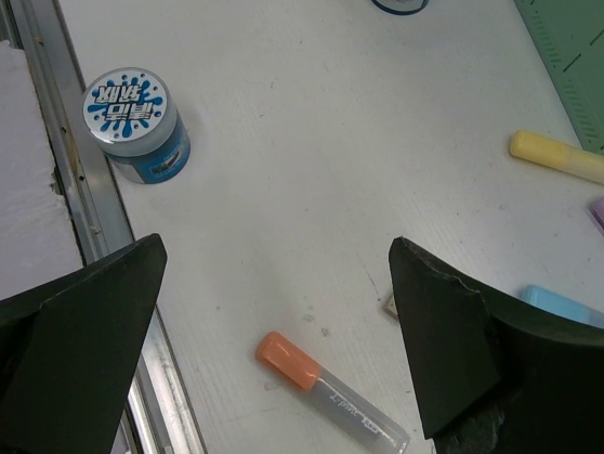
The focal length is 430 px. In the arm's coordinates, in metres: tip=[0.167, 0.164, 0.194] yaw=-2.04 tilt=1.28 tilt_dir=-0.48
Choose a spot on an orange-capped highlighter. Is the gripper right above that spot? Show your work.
Orange-capped highlighter: at (336, 400)
Going straight down, the gripper lands at: (277, 316)
Gap right in the picture: about 0.041 m
Gap up in the picture: about -0.057 m
Picture right, in the arm's axes = (cos(yaw), sin(yaw)) = (cos(-2.04), sin(-2.04)) = (-0.452, -0.892)
Picture up, in the arm's axes = (-sin(yaw), cos(yaw)) = (0.892, -0.452)
Move = gap right * picture right + gap up * picture up = 0.041 * (-0.452, -0.892) + (-0.057) * (0.892, -0.452) = (-0.069, -0.011) m
Target = tip + move = (0.167, 0.164) + (-0.069, -0.011) = (0.098, 0.153) m
Length of the move = sqrt((-0.069)^2 + (-0.011)^2) = 0.070 m
Lined up (within 0.02 m)? 0.070 >= 0.02, so no
